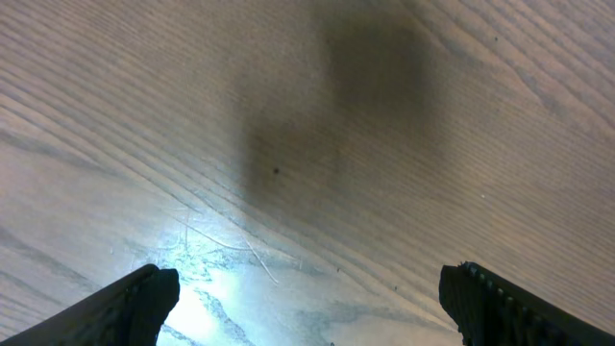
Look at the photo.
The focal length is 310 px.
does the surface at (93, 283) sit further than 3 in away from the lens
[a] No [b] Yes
b
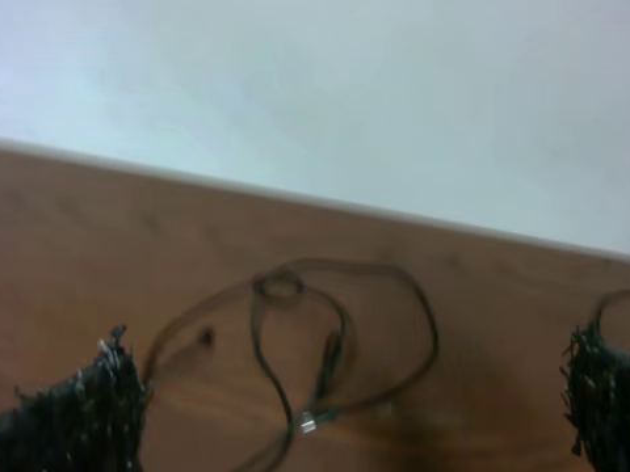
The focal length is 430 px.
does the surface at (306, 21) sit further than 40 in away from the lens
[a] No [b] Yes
a
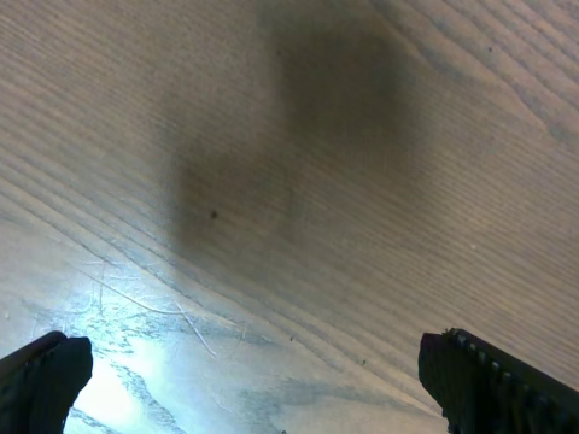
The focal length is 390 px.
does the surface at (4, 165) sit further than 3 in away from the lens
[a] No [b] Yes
b
